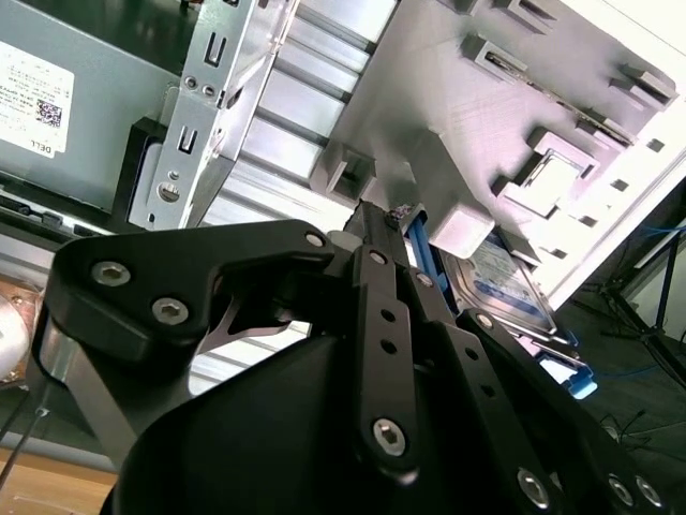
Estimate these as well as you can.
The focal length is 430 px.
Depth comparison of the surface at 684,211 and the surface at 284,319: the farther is the surface at 684,211.
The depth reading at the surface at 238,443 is 2 inches.
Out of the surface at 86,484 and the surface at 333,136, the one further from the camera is the surface at 86,484.
